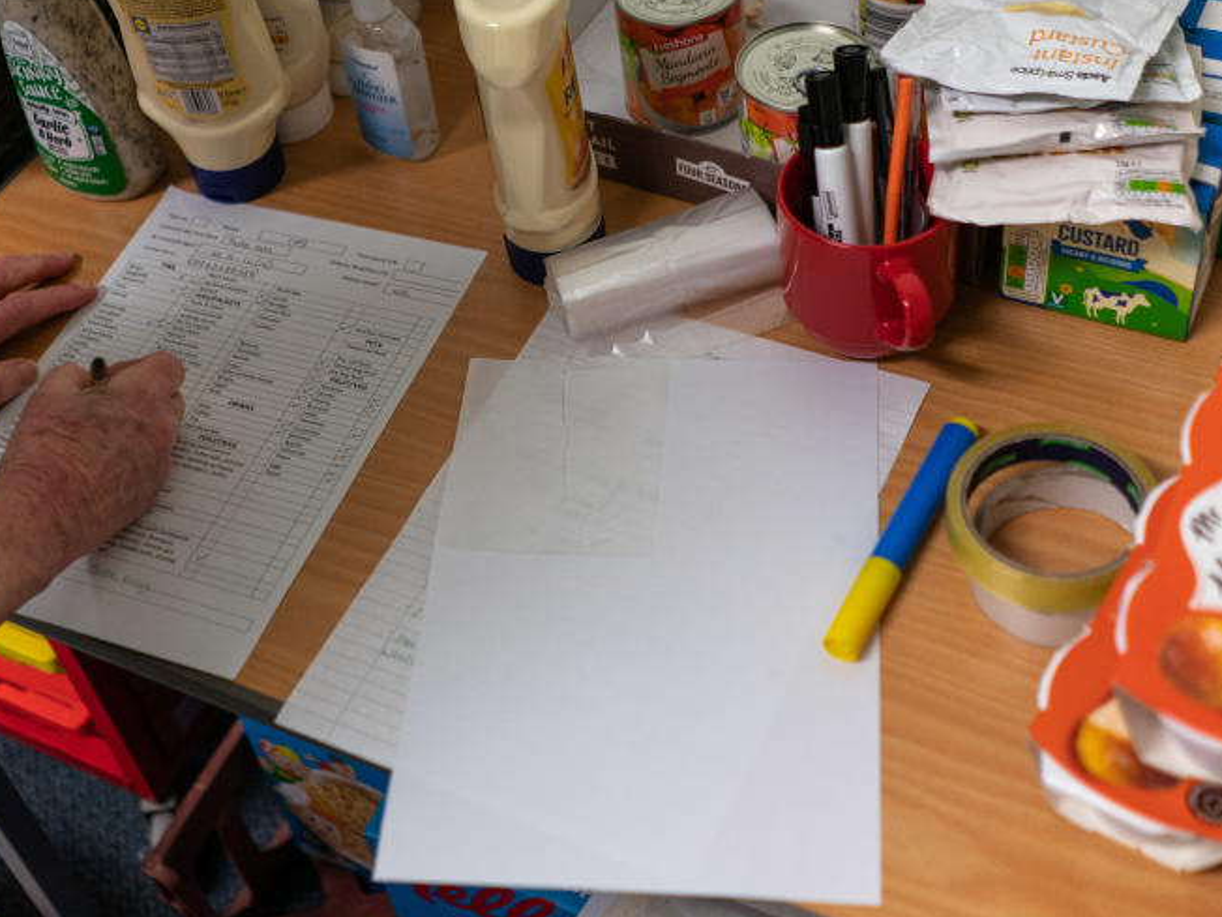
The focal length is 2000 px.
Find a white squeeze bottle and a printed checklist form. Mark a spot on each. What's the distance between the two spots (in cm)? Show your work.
White squeeze bottle: pixel (531, 98), depth ≈ 102.0 cm
Printed checklist form: pixel (244, 413), depth ≈ 106.2 cm
Gap in the image plane ≈ 22.2 cm
Depth gap = 106.2 - 102.0 = 4.2 cm
Total distance = √(gap in the image plane² + depth gap²) = √(22.2² + 4.2²) = 22.6 cm
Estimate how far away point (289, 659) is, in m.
0.952
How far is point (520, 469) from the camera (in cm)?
100.7
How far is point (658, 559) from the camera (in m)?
0.960
